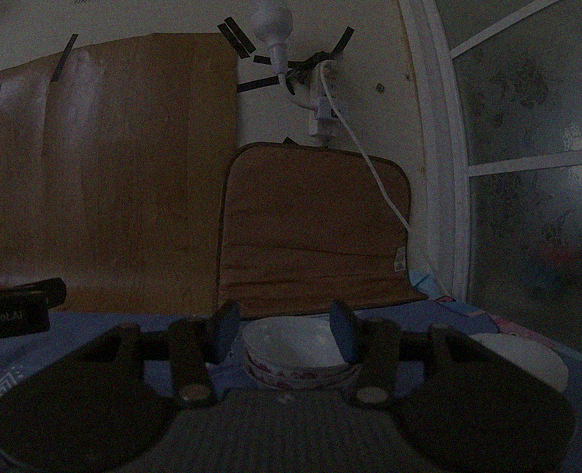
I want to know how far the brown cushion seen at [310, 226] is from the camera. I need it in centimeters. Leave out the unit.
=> 54
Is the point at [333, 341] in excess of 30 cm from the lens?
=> no
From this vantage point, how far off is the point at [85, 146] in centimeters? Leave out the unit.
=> 46
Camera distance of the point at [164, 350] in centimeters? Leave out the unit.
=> 8
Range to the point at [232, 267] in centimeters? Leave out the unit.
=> 52
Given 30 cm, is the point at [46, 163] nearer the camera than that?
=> no
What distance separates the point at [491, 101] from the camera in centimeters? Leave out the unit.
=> 45
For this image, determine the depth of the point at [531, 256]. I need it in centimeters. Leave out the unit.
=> 40
